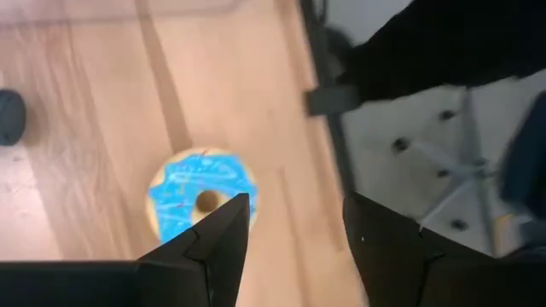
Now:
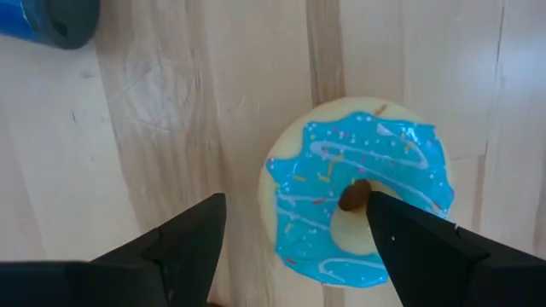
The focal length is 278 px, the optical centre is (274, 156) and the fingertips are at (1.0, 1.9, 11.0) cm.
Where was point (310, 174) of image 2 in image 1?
[172, 191]
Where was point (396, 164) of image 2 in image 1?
[217, 178]
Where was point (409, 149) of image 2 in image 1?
[221, 169]
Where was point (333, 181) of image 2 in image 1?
[186, 193]
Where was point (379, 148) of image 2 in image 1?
[206, 171]
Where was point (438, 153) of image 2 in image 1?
[238, 168]
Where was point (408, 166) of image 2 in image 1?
[223, 178]
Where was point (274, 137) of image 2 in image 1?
[151, 176]
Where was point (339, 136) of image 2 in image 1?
[184, 168]
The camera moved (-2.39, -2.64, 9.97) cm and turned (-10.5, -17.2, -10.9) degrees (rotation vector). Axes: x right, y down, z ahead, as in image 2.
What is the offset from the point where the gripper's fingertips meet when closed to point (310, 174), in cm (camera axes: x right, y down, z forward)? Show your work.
Match in image 1: (172, 191)
Lens distortion: small
Without the rotation = (172, 191) rotated by (10.5, 17.2, 10.9) degrees = (260, 128)
Disparity in x = 260 - 310 = -50 px
Pixels from centre = 260 - 274 = -14 px
Depth = (focal length × move right - pixels from centre × move ahead) / disparity = (278 × (-2.39) - (-14) × 9.97) / (-50) = (-664.42 - (-139.58)) / (-50) = -524.84 / (-50) = 10.5 cm
Right of the camera = (x - centre x) × depth / focal length = (310 - 274) × 10.5 / 278 = 1.4 cm
Down from the camera = (y - centre y) × depth / focal length = (174 - 156) × 10.5 / 278 = 0.7 cm
Offset = (right, down, depth) - fingertips = (1.4, 0.7, 10.5) - (1.0, 1.9, 11.0) = (0.4, -1.2, -0.5) cm
Would the fingertips close on that exact spot? maybe
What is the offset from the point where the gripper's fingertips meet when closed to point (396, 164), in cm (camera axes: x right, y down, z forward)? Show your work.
Match in image 1: (217, 178)
Lens distortion: small
Without the rotation = (217, 178) rotated by (10.5, 17.2, 10.9) degrees = (303, 124)
Disparity in x = 303 - 396 = -93 px
Pixels from centre = 303 - 274 = 29 px
Depth = (focal length × move right - pixels from centre × move ahead) / disparity = (278 × (-2.39) - 29 × 9.97) / (-93) = (-664.42 - 289.13) / (-93) = -953.55 / (-93) = 10.3 cm
Right of the camera = (x - centre x) × depth / focal length = (396 - 274) × 10.3 / 278 = 4.5 cm
Down from the camera = (y - centre y) × depth / focal length = (164 - 156) × 10.3 / 278 = 0.3 cm
Offset = (right, down, depth) - fingertips = (4.5, 0.3, 10.3) - (1.0, 1.9, 11.0) = (3.5, -1.6, -0.7) cm
Would the fingertips close on that exact spot? maybe
